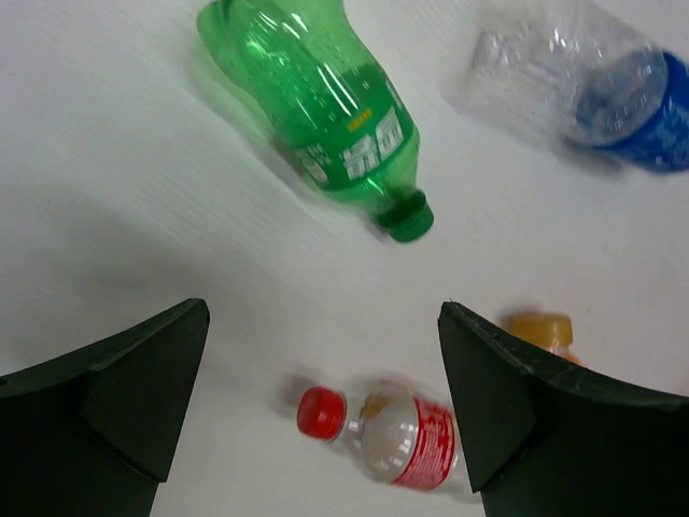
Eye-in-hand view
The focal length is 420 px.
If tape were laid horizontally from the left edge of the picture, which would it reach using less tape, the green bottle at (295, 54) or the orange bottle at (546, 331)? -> the green bottle
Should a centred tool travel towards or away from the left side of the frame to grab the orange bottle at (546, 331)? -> away from
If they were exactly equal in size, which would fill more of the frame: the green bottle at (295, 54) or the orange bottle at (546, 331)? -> the green bottle
